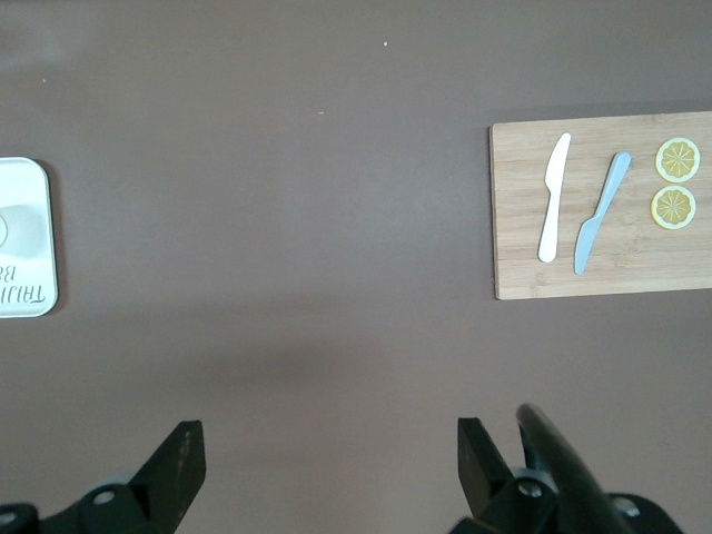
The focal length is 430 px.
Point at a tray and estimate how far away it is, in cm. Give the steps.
Position in the image: (25, 293)
Edges: (29, 159), (29, 316)
Size in the image = 316 − 159 = 157 px
True size ≈ 22.0 cm
Depth = focal length × true size / size in the image = 430 × 22.0 / 157 = 60.3 cm
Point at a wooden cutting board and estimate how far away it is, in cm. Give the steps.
Position in the image: (640, 250)
Edges: (599, 118), (608, 293)
Size in the image = √((608 − 599)² + (293 − 118)²) = 175 px
True size ≈ 23.6 cm
Depth = focal length × true size / size in the image = 430 × 23.6 / 175 = 58.0 cm
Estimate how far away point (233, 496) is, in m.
0.621
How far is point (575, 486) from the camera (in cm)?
9.8
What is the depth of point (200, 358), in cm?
61.0
